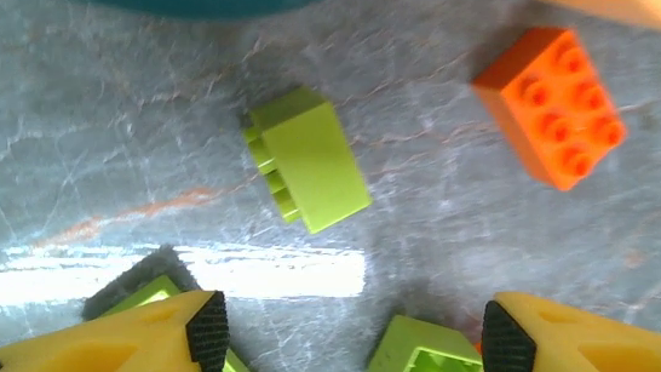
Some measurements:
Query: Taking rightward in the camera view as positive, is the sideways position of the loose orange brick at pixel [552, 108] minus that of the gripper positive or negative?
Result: positive
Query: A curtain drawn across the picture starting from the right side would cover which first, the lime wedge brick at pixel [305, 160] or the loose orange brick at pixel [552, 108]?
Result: the loose orange brick
